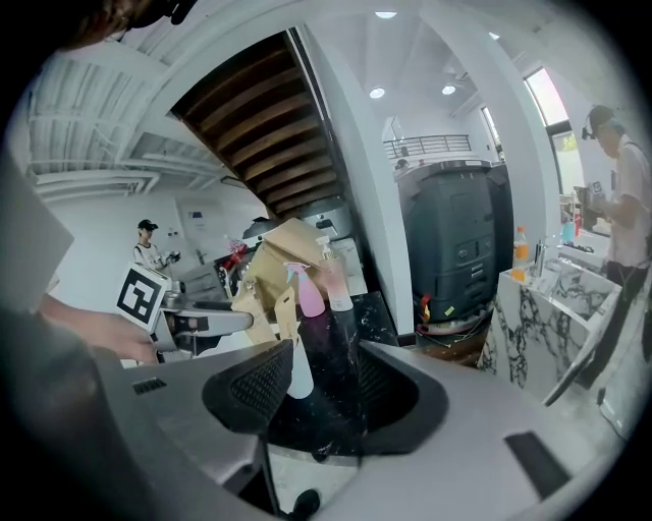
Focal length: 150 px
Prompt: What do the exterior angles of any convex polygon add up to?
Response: Taking one at each vertex, they always add up to 360 degrees.

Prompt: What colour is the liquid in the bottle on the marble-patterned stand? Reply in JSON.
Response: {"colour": "orange"}

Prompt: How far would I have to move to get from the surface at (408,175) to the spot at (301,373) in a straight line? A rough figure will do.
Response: 101 centimetres

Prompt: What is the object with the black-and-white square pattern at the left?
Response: A square marker tag

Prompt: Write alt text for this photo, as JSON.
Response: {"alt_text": "Fisheye view past gripper jaws toward spray bottles on a dark surface, with people in caps in a bright white room."}

